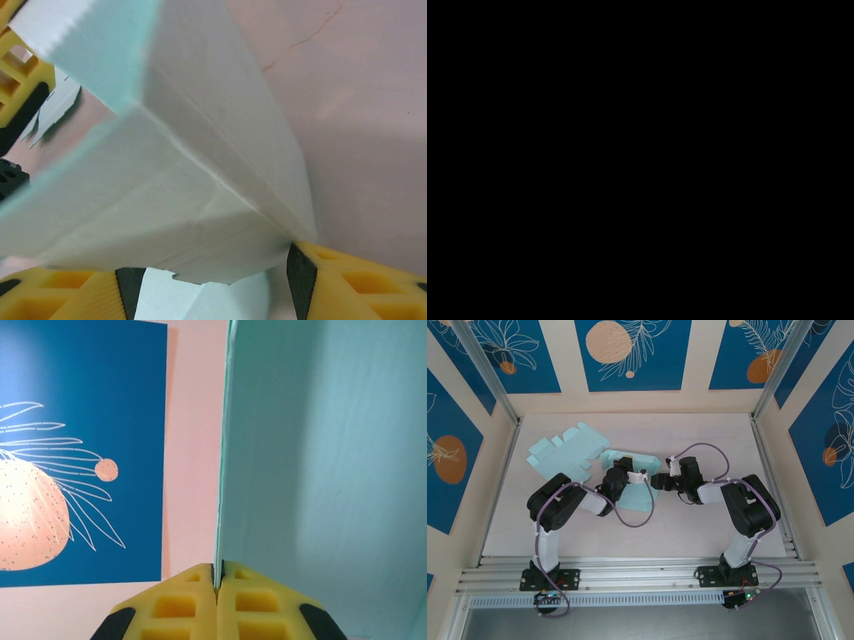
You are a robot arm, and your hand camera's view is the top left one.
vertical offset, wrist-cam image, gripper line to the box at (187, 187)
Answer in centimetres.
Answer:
Target offset 4.1 cm up.
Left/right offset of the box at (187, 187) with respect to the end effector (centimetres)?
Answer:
Just about 0.7 cm left.
